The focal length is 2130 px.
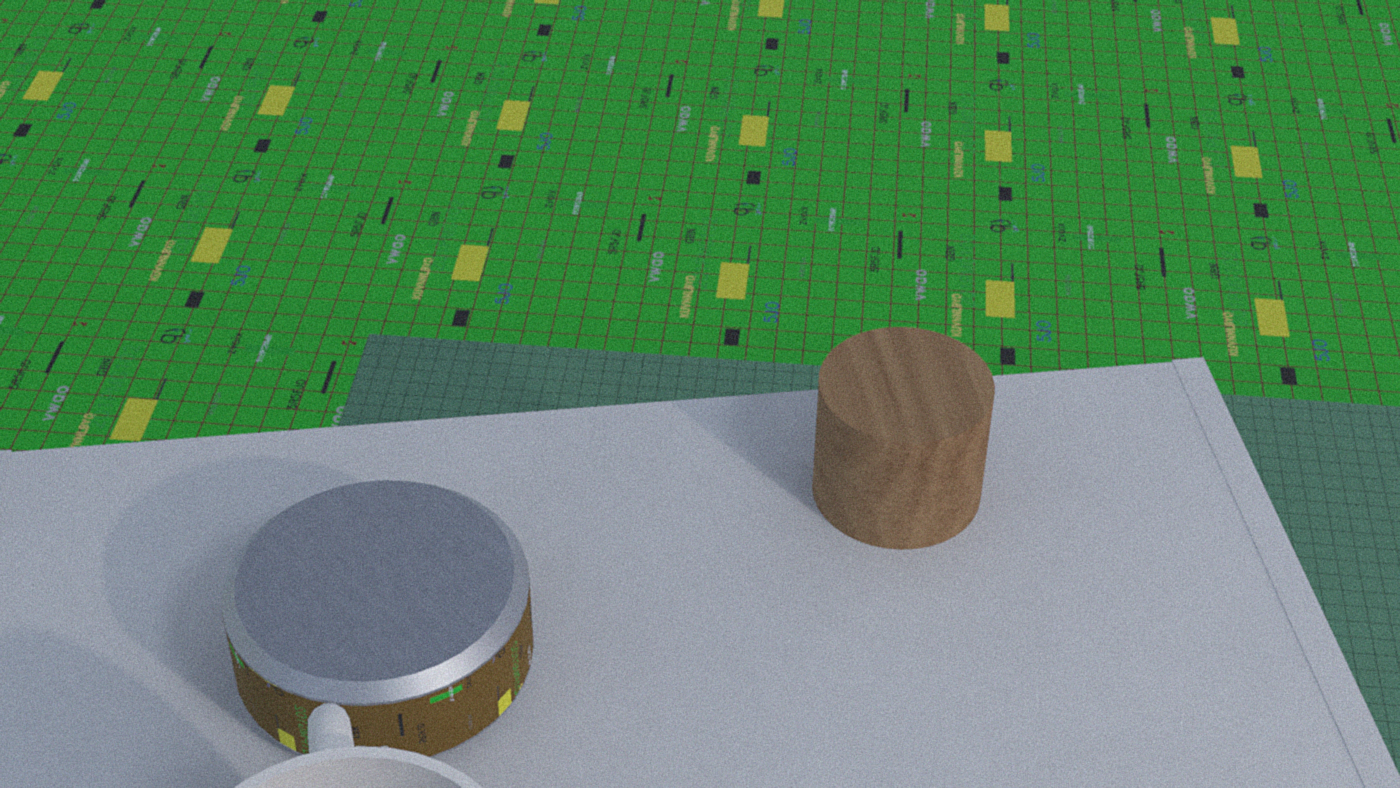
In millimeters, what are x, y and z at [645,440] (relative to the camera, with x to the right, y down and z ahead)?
(-18, 15, 684)

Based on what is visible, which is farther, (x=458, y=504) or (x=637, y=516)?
(x=637, y=516)

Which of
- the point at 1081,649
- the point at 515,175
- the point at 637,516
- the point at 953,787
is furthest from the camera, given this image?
the point at 515,175

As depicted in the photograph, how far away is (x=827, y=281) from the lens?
2.29m

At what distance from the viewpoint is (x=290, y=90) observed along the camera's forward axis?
8.409 ft

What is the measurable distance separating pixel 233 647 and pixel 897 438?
0.20m

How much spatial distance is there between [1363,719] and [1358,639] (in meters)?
0.52

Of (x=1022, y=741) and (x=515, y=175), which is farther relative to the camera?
(x=515, y=175)

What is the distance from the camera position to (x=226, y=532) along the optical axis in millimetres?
651

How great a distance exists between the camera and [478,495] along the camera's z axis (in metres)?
0.66

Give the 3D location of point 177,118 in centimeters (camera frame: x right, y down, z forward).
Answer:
(-61.8, -32.6, 251.6)

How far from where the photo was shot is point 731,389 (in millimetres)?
1233

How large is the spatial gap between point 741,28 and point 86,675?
215.2 centimetres

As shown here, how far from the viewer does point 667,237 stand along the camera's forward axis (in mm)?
2350

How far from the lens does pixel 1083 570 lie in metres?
0.64

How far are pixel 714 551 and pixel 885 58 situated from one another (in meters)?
2.05

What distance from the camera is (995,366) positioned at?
2190 mm
